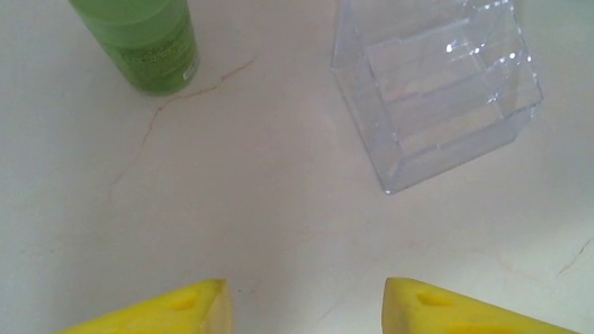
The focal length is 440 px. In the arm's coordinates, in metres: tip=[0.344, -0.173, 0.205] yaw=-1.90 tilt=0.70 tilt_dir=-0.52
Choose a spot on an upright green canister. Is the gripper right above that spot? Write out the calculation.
Upright green canister: at (132, 7)
Where the gripper would land: (259, 263)
Offset right in the picture ≈ -0.061 m
Offset up in the picture ≈ 0.109 m
Picture right, in the arm's axes = (cos(yaw), sin(yaw)) = (cos(-1.90), sin(-1.90)) = (-0.323, -0.946)
Picture up, in the arm's axes = (-sin(yaw), cos(yaw)) = (0.946, -0.323)
Move = offset right × picture right + offset up × picture up = -0.061 × (-0.323, -0.946) + 0.109 × (0.946, -0.323) = (0.123, 0.022) m
New position = tip + move = (0.344, -0.173) + (0.123, 0.022) = (0.467, -0.151) m
Length of the move = √(0.123² + 0.022²) = 0.125 m
Lined up (within 0.02 m)? 0.125 ≥ 0.02, so no
